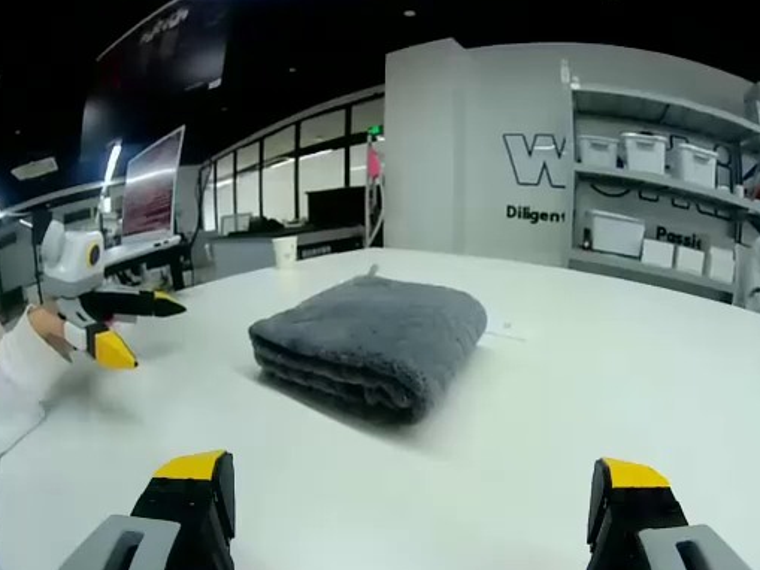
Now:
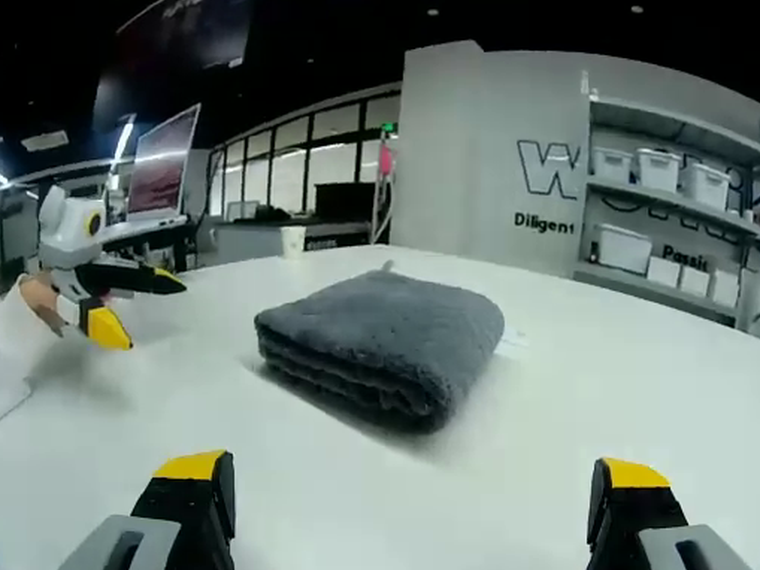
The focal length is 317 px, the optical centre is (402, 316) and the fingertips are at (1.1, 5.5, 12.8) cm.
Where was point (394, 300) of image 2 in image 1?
[377, 303]
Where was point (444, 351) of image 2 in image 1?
[418, 347]
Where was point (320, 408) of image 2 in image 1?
[313, 408]
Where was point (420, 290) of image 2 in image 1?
[401, 291]
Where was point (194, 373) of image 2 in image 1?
[196, 385]
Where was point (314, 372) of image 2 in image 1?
[305, 375]
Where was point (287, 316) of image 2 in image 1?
[278, 326]
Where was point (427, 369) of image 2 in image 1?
[403, 364]
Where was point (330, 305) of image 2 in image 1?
[318, 312]
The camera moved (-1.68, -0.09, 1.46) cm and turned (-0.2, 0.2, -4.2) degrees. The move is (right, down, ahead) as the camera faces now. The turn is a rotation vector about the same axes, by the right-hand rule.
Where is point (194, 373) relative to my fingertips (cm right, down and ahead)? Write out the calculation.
In image 1: (196, 385)
Lens distortion: too large to triangulate
Depth by eye ≈ 24.8 cm
Right of the camera ≈ -19.5 cm
Down from the camera ≈ 5.4 cm
From the fingertips = (right, down, depth) - fingertips = (-19.5, 5.4, 24.8) - (1.1, 5.5, 12.8) = (-20.6, -0.1, 12.0) cm
If I closed now, would that point be between the fingertips? no
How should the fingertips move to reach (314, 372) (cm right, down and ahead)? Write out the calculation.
In image 1: (305, 375)
Lens distortion: too large to triangulate
Depth by eye ≈ 22.9 cm
Right of the camera ≈ -6.6 cm
Down from the camera ≈ 4.2 cm
From the fingertips = (right, down, depth) - fingertips = (-6.6, 4.2, 22.9) - (1.1, 5.5, 12.8) = (-7.7, -1.3, 10.1) cm
If I closed now, would that point be between the fingertips? no
